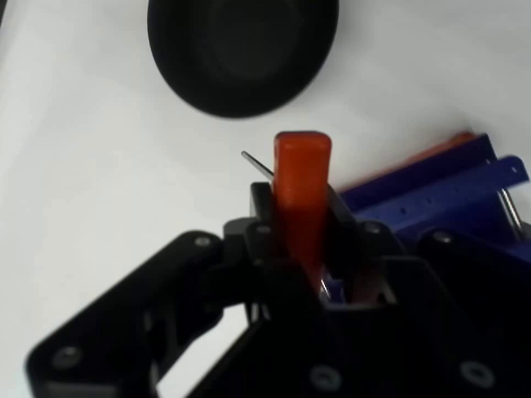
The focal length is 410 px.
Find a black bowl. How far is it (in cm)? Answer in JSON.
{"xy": [240, 50], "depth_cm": 41.1}
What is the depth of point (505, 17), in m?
0.38
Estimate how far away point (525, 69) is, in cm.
37.8
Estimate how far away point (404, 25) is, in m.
0.39
